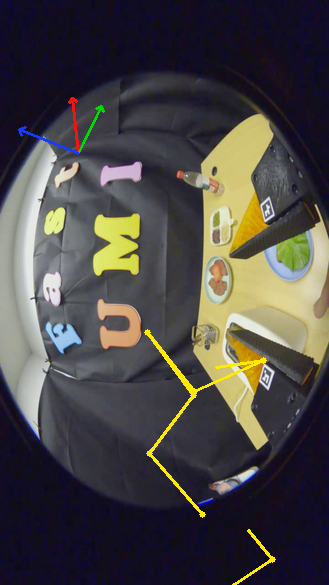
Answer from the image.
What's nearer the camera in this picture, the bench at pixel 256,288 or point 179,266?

The bench at pixel 256,288.

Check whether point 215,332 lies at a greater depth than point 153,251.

No.

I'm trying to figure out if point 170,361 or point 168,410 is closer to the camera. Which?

Point 168,410.

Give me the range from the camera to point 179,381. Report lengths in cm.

86.8 cm.

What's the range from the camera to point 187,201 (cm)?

80.6 cm.

